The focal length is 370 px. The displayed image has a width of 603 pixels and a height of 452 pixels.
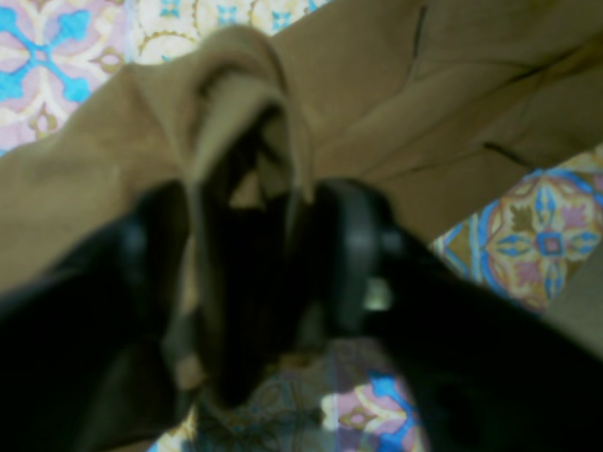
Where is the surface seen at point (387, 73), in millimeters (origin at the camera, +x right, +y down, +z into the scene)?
(41, -73, 185)

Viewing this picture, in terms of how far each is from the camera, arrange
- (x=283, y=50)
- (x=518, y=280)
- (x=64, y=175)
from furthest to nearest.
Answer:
(x=518, y=280) > (x=283, y=50) > (x=64, y=175)

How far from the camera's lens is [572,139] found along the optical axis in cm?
20.2

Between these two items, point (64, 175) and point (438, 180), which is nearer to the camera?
point (64, 175)

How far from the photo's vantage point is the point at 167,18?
17.8 centimetres

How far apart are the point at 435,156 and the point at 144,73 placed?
14.3 centimetres

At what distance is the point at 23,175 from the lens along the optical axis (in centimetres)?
14.6

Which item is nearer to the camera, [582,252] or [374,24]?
[374,24]

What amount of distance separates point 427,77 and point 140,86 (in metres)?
0.132

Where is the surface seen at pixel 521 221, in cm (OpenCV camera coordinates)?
(12.1, -0.3, 22.2)

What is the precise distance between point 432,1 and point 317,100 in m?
0.072

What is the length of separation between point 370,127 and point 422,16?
6.0cm

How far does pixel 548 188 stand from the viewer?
0.741 feet

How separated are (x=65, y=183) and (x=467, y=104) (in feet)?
0.613

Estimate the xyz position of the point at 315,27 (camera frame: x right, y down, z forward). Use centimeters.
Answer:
(0.6, -9.5, 18.0)

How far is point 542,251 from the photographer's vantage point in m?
0.225

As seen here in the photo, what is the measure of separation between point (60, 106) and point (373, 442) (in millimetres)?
231

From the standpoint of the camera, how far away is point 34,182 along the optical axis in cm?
14.6

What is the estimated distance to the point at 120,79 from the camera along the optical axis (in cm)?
15.6

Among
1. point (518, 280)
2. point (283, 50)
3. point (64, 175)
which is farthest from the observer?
point (518, 280)

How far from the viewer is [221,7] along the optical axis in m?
0.184

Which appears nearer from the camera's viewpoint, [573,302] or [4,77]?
[4,77]

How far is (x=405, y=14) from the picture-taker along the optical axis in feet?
0.604
